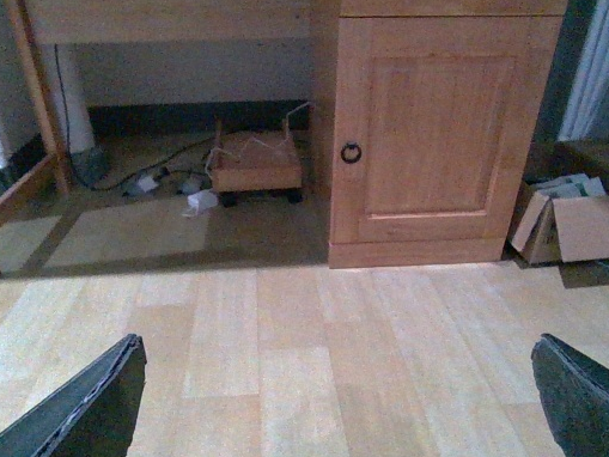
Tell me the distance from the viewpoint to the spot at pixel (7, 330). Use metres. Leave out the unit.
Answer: 0.904
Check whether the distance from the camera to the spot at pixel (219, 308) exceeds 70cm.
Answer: yes
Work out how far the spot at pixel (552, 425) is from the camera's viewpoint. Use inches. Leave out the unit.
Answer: 3.7
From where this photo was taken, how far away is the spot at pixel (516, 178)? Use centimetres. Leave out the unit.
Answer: 102.9
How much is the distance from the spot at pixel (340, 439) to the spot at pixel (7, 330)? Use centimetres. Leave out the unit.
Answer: 67.4
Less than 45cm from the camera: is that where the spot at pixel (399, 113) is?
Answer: no
